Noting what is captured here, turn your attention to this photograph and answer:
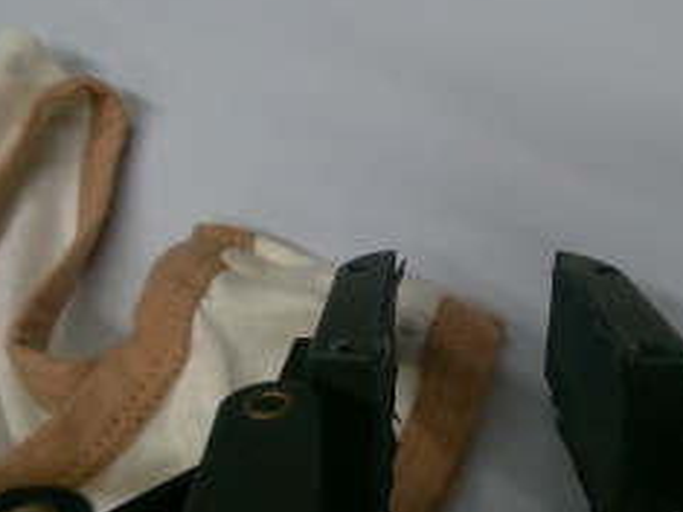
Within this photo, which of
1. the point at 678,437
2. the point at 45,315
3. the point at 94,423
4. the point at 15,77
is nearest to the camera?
the point at 678,437

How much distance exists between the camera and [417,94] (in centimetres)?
15.2

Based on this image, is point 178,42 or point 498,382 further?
point 178,42

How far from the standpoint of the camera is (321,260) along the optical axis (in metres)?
0.137

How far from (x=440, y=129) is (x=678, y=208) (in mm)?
55

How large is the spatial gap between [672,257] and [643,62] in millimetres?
51

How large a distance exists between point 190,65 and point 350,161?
58 mm

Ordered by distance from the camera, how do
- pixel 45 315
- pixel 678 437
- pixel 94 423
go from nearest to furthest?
pixel 678 437
pixel 94 423
pixel 45 315

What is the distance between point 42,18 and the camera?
198mm

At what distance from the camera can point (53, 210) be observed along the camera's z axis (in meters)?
0.160

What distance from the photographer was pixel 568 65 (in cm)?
14.6

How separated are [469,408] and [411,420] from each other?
11mm

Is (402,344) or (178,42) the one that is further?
(178,42)

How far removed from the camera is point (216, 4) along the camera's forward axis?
18.4 cm

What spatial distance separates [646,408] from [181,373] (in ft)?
0.235

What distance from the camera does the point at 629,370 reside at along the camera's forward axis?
6.7 centimetres

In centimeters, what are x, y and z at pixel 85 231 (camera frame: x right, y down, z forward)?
(-5.9, -0.6, 15.4)

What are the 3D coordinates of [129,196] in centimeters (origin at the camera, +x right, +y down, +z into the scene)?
(-5.0, -1.4, 15.8)

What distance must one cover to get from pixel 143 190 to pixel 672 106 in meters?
0.125

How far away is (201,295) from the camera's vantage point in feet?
0.380

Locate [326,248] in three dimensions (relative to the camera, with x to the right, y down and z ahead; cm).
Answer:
(-0.3, -0.2, 13.8)

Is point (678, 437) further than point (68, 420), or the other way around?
point (68, 420)

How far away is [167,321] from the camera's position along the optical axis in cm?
11.3
